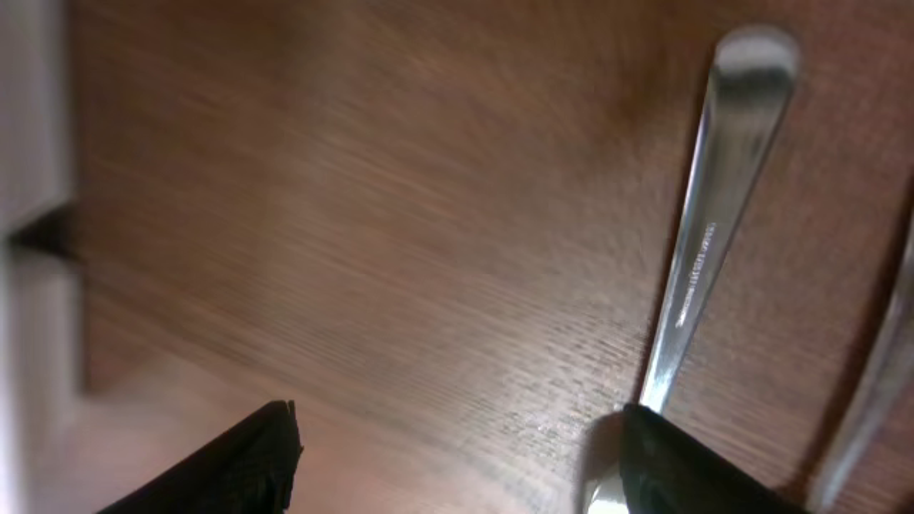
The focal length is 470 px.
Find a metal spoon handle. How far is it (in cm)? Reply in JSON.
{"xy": [757, 57], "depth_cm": 11.1}
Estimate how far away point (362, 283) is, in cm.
15.5
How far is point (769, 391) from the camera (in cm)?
14.2
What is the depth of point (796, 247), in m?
0.125
